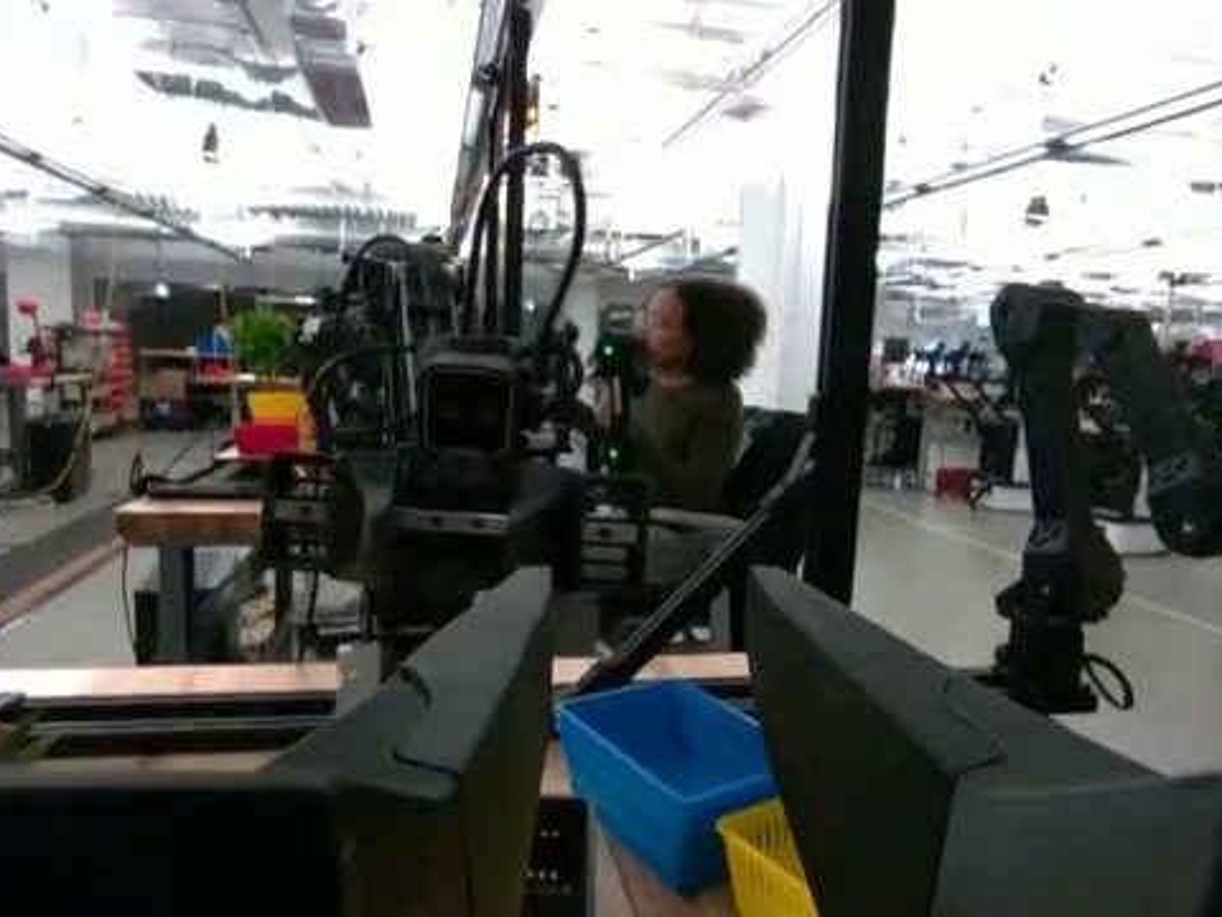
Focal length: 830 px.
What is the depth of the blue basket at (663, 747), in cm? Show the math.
Actual span ≈ 12.1 cm
Edges: (608, 828), (722, 701)
Span in the image = sqrt((722 - 608)^2 + (828 - 701)^2) = 171 px
Depth = focal length * actual span / span in the image = 830 * 12.1 / 171 = 58.7 cm
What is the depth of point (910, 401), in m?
5.287
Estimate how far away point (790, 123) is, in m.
4.394
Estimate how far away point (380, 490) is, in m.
0.383
